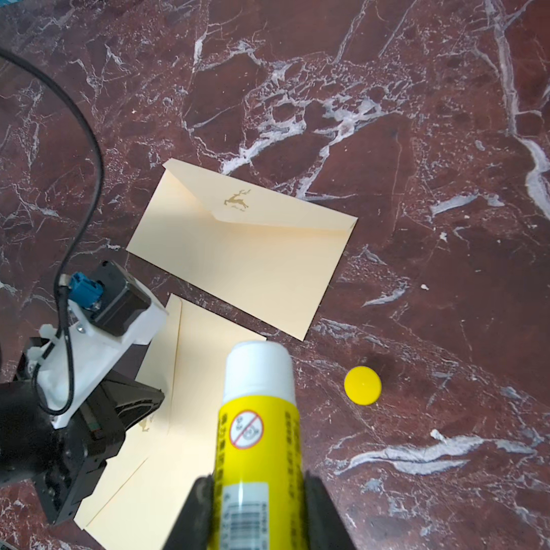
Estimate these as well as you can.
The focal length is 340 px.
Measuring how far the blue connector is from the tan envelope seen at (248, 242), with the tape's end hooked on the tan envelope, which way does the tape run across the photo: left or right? Left
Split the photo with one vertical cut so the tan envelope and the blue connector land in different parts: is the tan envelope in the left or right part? Right
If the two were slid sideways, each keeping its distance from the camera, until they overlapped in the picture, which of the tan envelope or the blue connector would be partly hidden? The tan envelope
